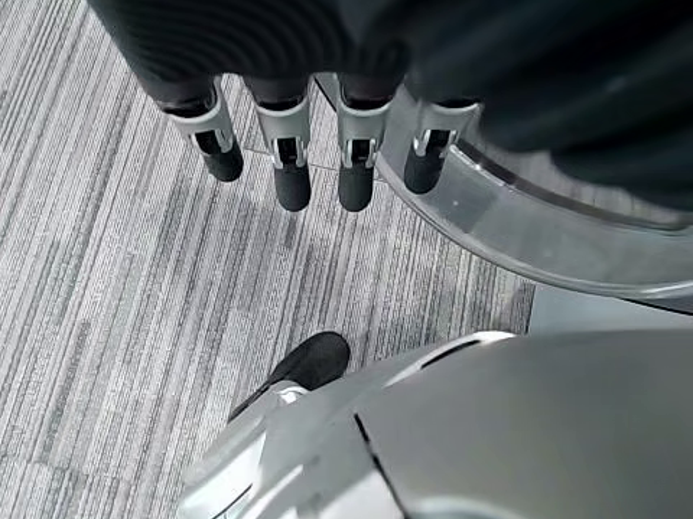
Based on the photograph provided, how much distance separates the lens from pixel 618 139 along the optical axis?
8.0 centimetres

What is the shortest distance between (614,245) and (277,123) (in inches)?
8.06

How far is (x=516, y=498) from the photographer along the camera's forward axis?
0.088 m

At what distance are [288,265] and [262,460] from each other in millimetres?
328

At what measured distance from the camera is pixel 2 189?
0.541 meters

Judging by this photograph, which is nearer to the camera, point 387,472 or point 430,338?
point 387,472

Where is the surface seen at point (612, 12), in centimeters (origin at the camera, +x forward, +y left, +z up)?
(6.0, -3.4, 3.2)

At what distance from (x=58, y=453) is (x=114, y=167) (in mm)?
340

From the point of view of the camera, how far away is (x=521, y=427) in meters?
0.102

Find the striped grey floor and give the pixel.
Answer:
(22, 248)

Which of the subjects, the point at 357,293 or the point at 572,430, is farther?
the point at 357,293

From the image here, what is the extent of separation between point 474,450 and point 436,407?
0.020m

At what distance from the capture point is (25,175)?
0.547 meters

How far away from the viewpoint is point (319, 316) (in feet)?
1.822

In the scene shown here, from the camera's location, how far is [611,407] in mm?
102

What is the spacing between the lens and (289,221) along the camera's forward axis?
571 mm

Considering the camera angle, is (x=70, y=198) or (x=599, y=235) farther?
(x=70, y=198)

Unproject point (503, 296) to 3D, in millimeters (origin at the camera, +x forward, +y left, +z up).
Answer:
(596, -204, -48)
